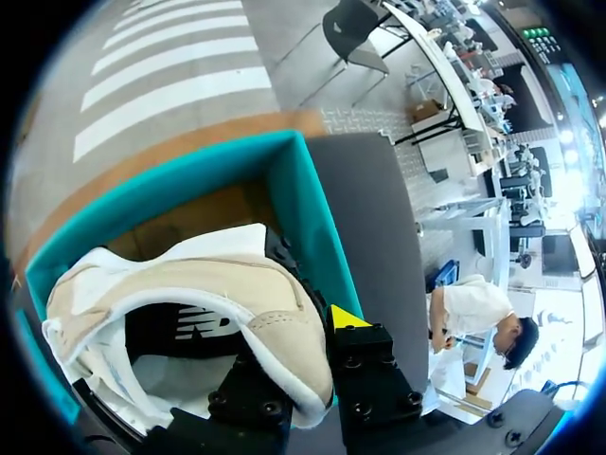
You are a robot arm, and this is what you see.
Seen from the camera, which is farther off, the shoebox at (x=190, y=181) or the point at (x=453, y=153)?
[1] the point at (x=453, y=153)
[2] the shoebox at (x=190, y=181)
1
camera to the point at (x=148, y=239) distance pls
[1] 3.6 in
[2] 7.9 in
2
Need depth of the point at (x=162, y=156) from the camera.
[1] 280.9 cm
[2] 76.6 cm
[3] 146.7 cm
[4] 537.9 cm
2
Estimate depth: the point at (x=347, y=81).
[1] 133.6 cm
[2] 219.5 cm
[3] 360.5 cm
1
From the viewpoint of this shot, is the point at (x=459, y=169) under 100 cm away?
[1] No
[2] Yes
1
